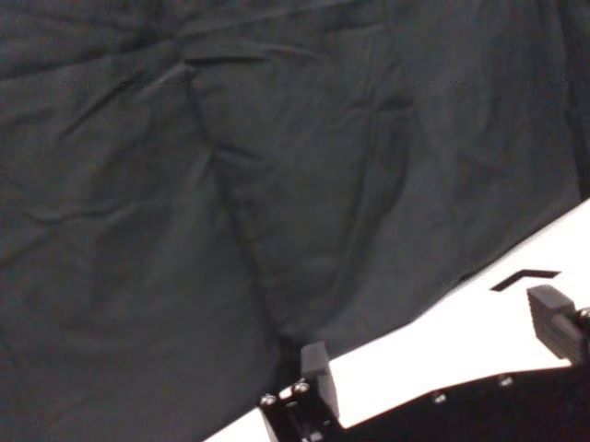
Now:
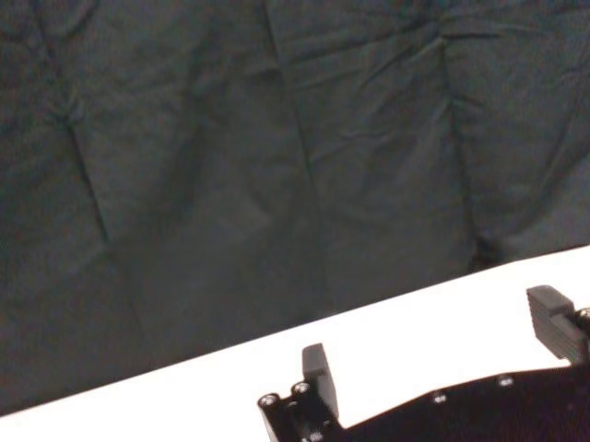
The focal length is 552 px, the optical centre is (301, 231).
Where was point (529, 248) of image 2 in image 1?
[345, 339]
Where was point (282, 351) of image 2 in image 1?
out of view
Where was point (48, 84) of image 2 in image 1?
out of view
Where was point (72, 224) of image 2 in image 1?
out of view
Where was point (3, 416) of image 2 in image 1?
out of view
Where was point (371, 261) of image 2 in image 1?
[124, 415]
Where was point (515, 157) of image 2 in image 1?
[309, 221]
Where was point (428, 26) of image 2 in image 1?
[160, 45]
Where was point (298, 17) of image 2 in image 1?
out of view
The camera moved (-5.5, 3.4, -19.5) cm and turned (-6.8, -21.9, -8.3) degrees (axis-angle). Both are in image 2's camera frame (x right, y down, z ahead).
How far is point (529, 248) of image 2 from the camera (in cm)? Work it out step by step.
In image 1: (345, 339)
Lens distortion: small
With the camera's turn undone = (345, 339) rotated by (6.8, 21.9, 8.3) degrees = (559, 301)
Disparity in y = 301 - 248 = 53 px
Pixels from centre = 301 - 231 = 70 px
Depth = (focal length × move down - pixels from centre × move ahead) / disparity = (552 × 3.4 - 70 × (-19.5)) / 53 = (1876.8 - (-1365)) / 53 = 3241.8 / 53 = 61.2 cm
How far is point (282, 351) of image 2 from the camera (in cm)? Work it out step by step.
In image 1: out of view, so can't triangulate
Depth by eye ≈ 54.0 cm
